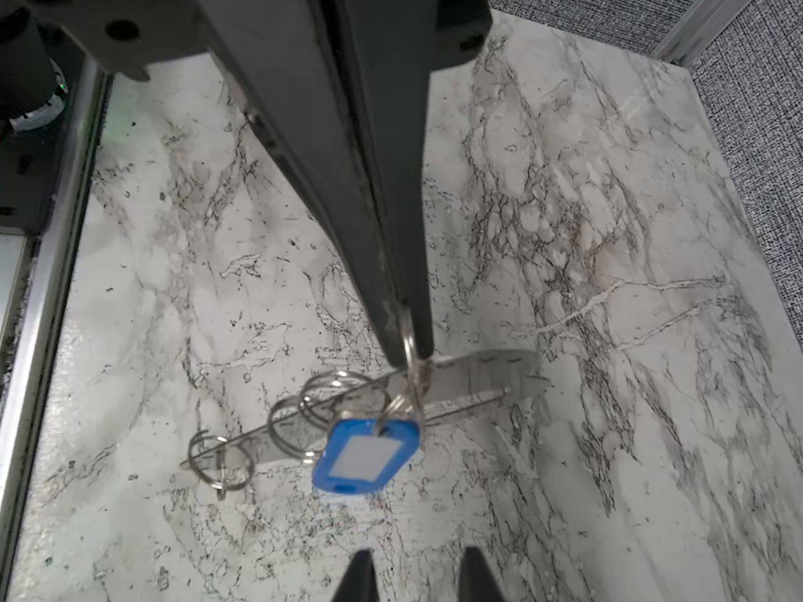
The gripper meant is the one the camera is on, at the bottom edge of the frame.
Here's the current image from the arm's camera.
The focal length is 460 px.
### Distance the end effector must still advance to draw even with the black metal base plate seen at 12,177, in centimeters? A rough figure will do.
Roughly 25 centimeters ahead of the tips.

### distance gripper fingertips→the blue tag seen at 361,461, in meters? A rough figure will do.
Close to 0.04 meters.

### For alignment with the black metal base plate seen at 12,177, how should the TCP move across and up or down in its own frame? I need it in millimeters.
The gripper should go 263 millimeters left and 26 millimeters up.

